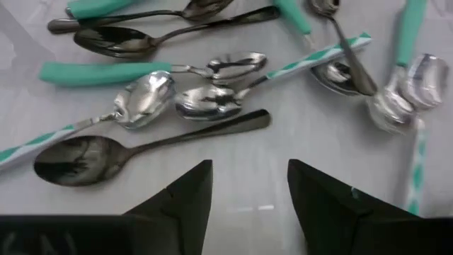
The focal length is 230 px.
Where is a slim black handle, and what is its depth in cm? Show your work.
Position in the image: (60, 25)
Endpoints: (47, 27), (182, 12)
Size in pixels = √((182 − 47)² + (27 − 12)²) = 136 px
Actual size ≈ 14.0 cm
Depth = focal length × actual size / size in pixels = 230 × 14.0 / 136 = 23.7 cm
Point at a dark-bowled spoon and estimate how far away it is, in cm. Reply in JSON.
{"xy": [82, 161], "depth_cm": 15.1}
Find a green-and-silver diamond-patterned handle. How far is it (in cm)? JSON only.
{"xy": [324, 55], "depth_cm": 20.2}
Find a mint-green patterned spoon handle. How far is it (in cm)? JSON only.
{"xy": [18, 153], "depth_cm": 16.3}
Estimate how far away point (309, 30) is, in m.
0.22
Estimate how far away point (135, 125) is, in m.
0.18
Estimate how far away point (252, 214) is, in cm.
15.4
